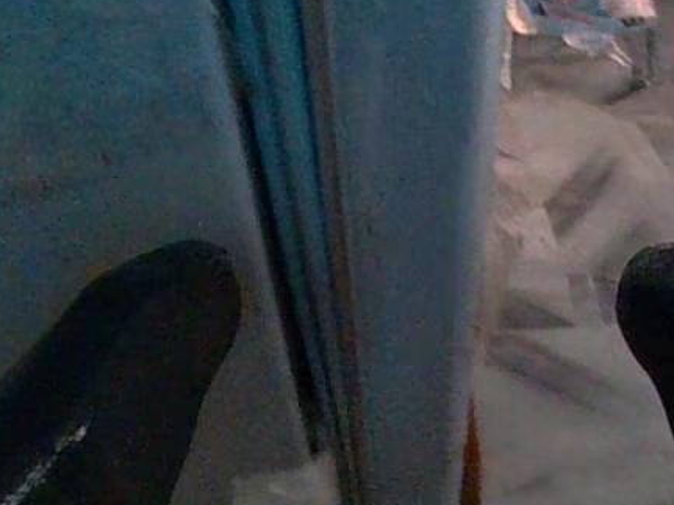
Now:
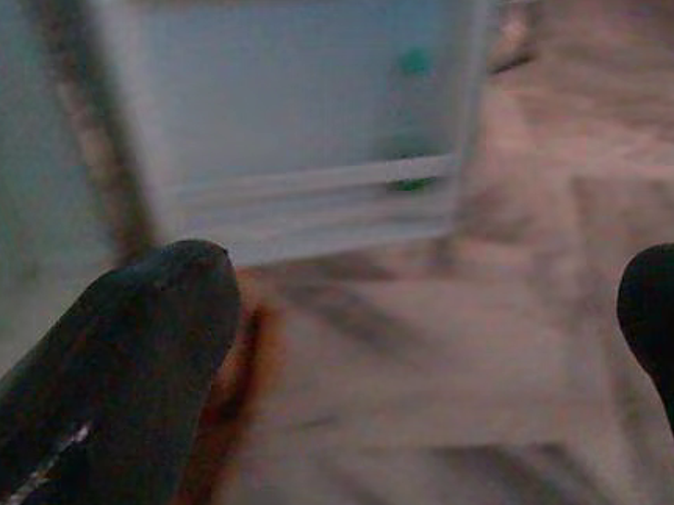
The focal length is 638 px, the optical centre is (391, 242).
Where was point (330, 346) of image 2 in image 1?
[525, 399]
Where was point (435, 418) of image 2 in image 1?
[653, 472]
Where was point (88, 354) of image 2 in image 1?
on the gripper
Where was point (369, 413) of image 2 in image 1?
[583, 470]
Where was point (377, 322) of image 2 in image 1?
[567, 372]
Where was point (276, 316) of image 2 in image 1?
hidden
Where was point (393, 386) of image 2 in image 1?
[600, 440]
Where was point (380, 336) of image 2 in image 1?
[574, 387]
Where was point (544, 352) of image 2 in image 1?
out of view
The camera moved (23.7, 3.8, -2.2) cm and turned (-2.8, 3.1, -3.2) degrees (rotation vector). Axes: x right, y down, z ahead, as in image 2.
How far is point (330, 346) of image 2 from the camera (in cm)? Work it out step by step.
In image 1: (525, 399)
Lens distortion: small
Corrected for the turn = (525, 399) rotated by (2.8, -3.1, 3.2) degrees = (480, 371)
Disparity in x = 480 - 330 = 150 px
Pixels from centre = 480 - 391 = 89 px
Depth = (focal length * move right - pixels from centre * move ahead) / disparity = (638 * 23.7 - 89 * (-2.2)) / 150 = (15120.6 - (-195.8)) / 150 = 15316.4 / 150 = 102.1 cm
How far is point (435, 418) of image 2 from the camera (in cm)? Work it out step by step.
In image 1: (653, 472)
Lens distortion: small
Corrected for the turn = (653, 472) rotated by (2.8, -3.1, 3.2) degrees = (598, 446)
Disparity in x = 598 - 435 = 163 px
Pixels from centre = 598 - 391 = 207 px
Depth = (focal length * move right - pixels from centre * move ahead) / disparity = (638 * 23.7 - 207 * (-2.2)) / 163 = (15120.6 - (-455.4)) / 163 = 15576 / 163 = 95.6 cm
